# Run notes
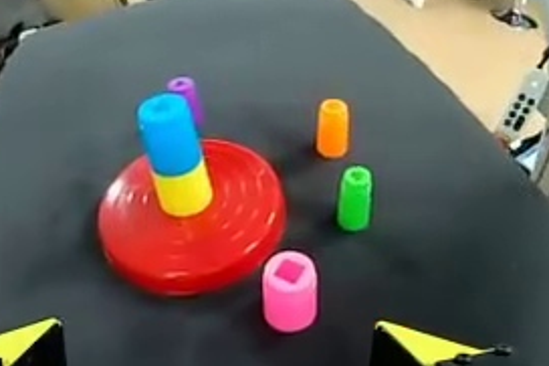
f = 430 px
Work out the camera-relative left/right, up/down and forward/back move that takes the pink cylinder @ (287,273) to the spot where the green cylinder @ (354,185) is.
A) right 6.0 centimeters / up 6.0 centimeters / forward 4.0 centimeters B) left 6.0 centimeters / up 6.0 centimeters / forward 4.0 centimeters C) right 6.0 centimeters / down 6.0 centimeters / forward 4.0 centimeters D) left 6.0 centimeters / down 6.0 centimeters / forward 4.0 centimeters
A) right 6.0 centimeters / up 6.0 centimeters / forward 4.0 centimeters
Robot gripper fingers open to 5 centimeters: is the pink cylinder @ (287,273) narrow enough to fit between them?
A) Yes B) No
A) Yes
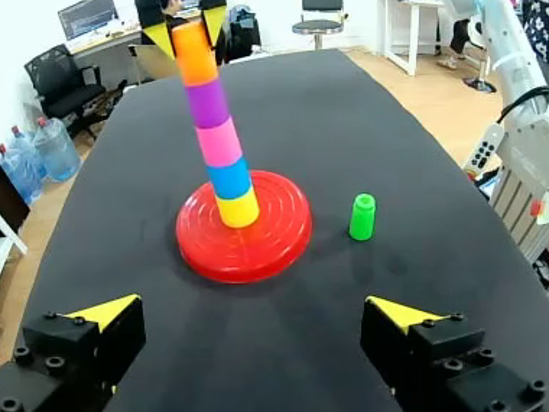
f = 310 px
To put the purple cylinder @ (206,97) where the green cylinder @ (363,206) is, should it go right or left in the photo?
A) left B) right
B) right
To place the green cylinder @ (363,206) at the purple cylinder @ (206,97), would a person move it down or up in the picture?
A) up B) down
A) up
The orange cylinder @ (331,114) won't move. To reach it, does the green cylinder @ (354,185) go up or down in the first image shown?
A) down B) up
B) up
